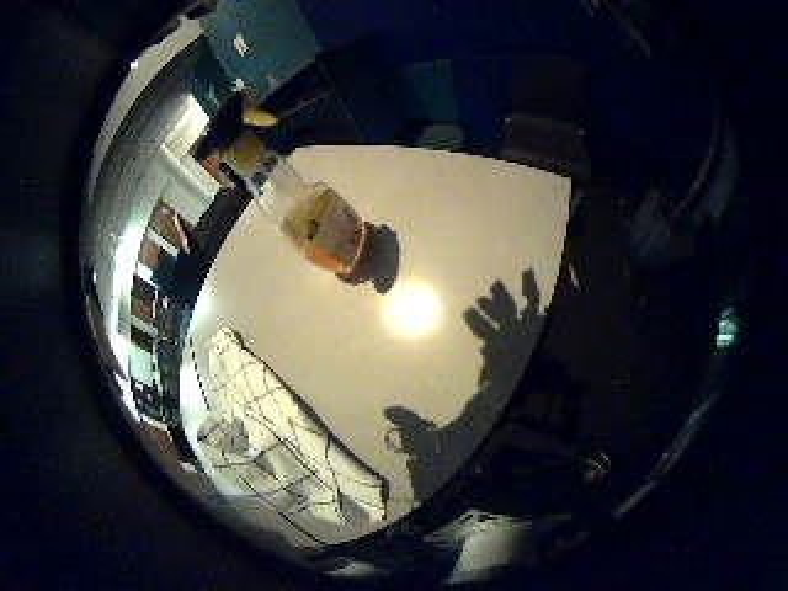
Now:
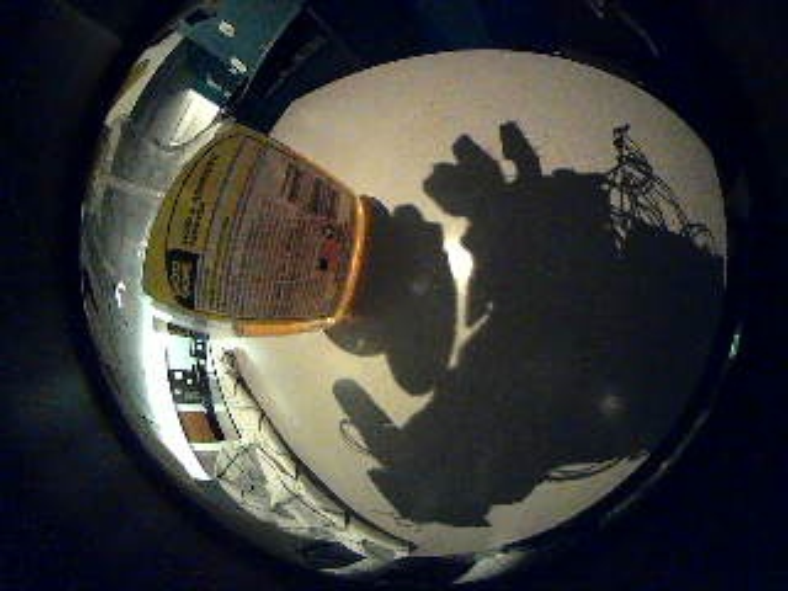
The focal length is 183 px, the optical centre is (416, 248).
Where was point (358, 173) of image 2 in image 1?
[361, 212]
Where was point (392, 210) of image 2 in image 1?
[377, 227]
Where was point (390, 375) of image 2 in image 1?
[373, 288]
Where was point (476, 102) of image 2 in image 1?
[415, 184]
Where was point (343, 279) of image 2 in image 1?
[356, 250]
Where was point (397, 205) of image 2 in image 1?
[380, 225]
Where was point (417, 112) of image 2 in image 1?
[390, 186]
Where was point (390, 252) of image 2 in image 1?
[376, 242]
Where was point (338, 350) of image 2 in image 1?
[347, 286]
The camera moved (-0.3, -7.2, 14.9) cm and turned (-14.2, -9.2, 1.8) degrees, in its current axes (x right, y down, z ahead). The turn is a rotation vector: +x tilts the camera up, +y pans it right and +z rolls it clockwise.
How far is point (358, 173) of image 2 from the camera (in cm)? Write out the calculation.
In image 1: (361, 212)
Lens distortion: small
Without the rotation = (361, 212) rotated by (14.2, 9.2, -1.8) degrees = (387, 165)
Disparity in x = 387 − 358 = 29 px
Pixels from centre = 387 − 416 = -29 px
Depth = (focal length × move right − pixels from centre × move ahead) ÷ disparity = (183 × (-0.3) − (-29) × 14.9) ÷ 29 = (-54.9 − (-432.1)) ÷ 29 = 377.2 ÷ 29 = 13.0 cm
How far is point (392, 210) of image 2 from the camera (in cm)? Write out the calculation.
In image 1: (377, 227)
Lens distortion: small
Without the rotation = (377, 227) rotated by (14.2, 9.2, -1.8) degrees = (404, 180)
Disparity in y = 180 − 210 = -30 px
Pixels from centre = 180 − 248 = -68 px
Depth = (focal length × move down − pixels from centre × move ahead) ÷ disparity = (183 × (-7.2) − (-68) × 14.9) ÷ (-30) = (-1317.6 − (-1013.2)) ÷ (-30) = -304.4 ÷ (-30) = 10.1 cm
